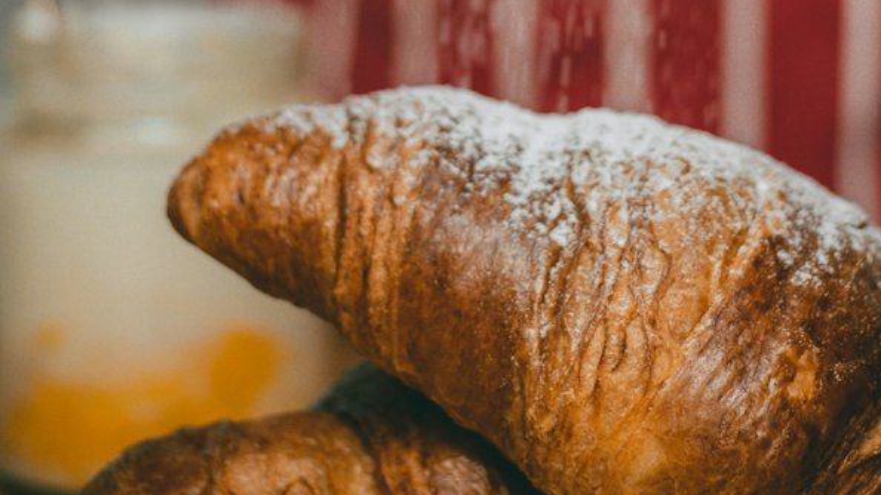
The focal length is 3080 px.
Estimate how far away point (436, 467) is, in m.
0.520
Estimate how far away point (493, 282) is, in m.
0.504
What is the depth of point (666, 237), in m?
0.509
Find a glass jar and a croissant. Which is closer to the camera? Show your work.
Glass jar: pixel (119, 245), depth: about 64.2 cm
Croissant: pixel (677, 362), depth: about 49.5 cm
Comparison: 49.5 < 64.2
Answer: croissant
